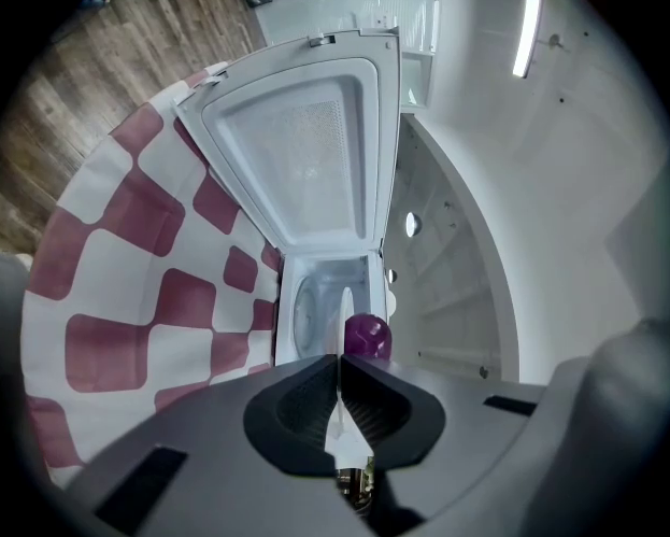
Given 4 inches, is pixel 224,183 nearer the camera than that?
Answer:
no
Could you estimate how far pixel 408,280 is from the camera? Round it.
Answer:
about 198 inches
Compute the depth difference, pixel 465,171 minus pixel 315,248. Round it.
Answer:
about 40 inches
Less than 16 inches from the camera: is that where pixel 319,210 is?
Answer:
yes
depth from camera for pixel 218,378
Round it.
Answer:
about 7 inches
Determine whether pixel 465,194 is located at a distance greater than 90 inches from the camera.
Answer:
no
